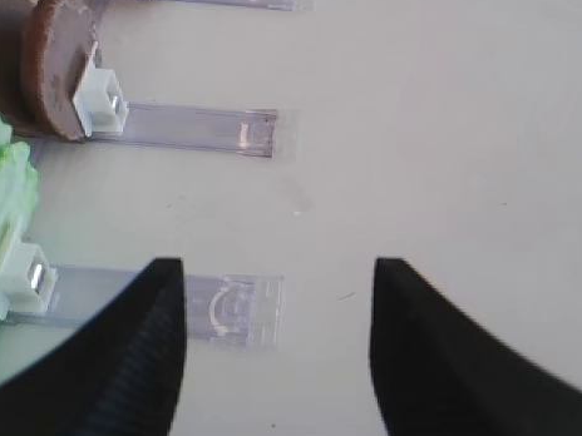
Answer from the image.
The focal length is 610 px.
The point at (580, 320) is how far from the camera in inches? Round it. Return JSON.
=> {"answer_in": 14}
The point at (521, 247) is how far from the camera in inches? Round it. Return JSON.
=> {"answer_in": 15}
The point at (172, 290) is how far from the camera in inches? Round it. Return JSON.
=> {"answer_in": 4}
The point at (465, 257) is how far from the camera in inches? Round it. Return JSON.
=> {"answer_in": 14}
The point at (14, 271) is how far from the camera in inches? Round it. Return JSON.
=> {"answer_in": 12}
